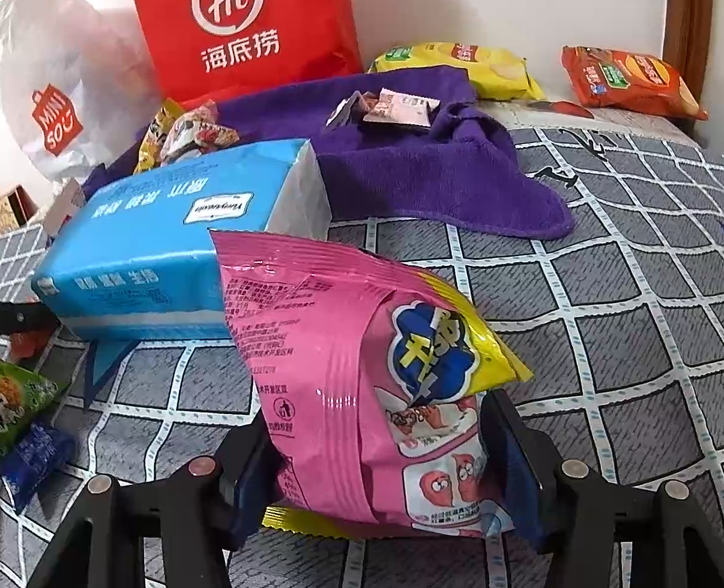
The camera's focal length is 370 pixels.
Depth of the purple towel at pixel 442,175 from the viewer? [inches] Return JSON.

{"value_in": 7.1}

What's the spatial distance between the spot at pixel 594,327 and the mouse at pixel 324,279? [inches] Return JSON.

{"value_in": null}

Need to know the nearer one: the spot at pixel 341,383 or the blue tissue pack at pixel 172,235. Return JSON.

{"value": "spot at pixel 341,383"}

The orange packet at pixel 628,79 — depth? [inches] Return JSON.

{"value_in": 11.6}

I'd like the distance from the camera to the spot at pixel 132,132. [inches] Return JSON.

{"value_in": 14.5}

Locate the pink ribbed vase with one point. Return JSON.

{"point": null}

